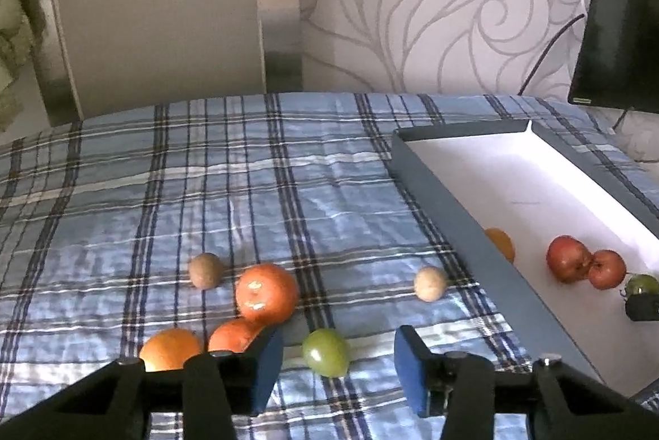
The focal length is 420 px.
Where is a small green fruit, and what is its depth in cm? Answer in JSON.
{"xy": [325, 352], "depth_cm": 23.0}
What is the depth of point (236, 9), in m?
0.486
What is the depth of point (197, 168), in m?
0.402
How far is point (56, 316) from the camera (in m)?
0.257
